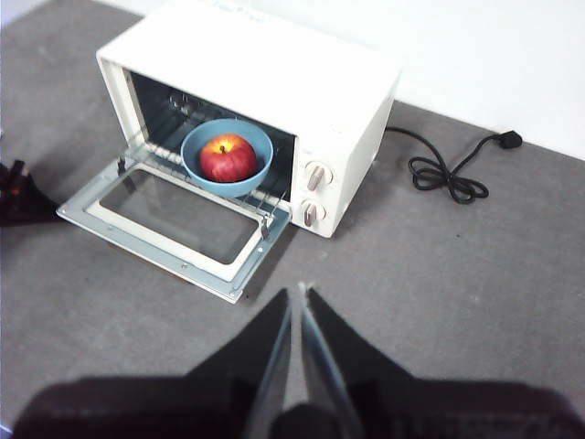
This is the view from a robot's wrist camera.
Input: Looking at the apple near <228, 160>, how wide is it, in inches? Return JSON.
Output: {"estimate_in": 2.8}
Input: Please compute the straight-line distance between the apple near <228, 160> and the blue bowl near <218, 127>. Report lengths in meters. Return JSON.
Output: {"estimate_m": 0.069}
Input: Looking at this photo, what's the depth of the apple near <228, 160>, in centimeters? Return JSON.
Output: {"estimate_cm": 51.7}
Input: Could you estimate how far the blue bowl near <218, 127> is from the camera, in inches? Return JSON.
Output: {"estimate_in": 22.0}
